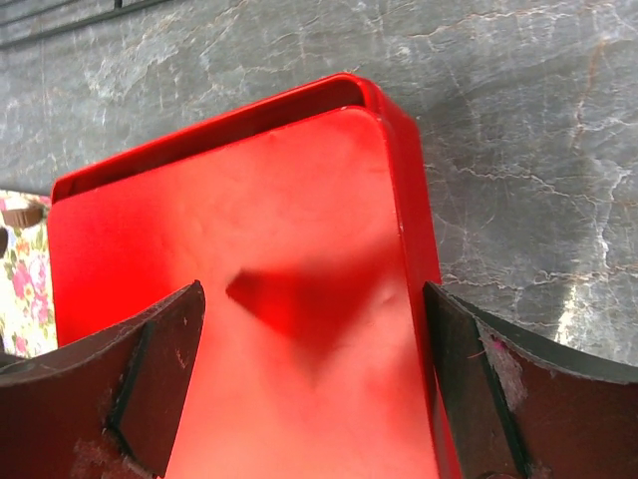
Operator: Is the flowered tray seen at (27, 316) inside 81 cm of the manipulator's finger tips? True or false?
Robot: true
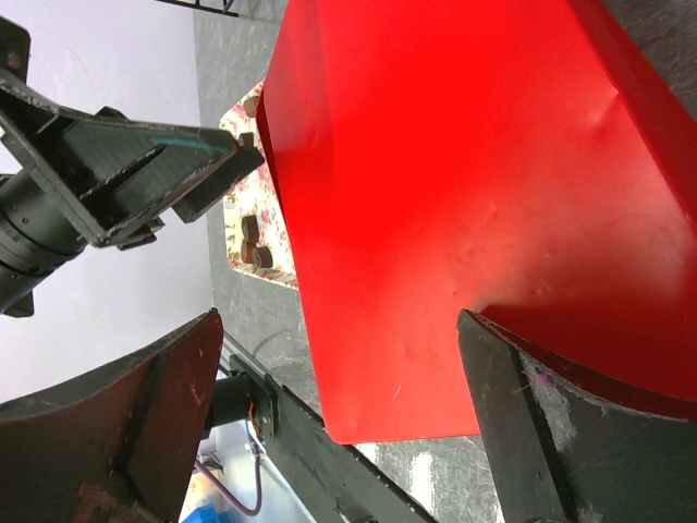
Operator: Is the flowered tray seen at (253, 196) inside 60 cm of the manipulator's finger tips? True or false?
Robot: true
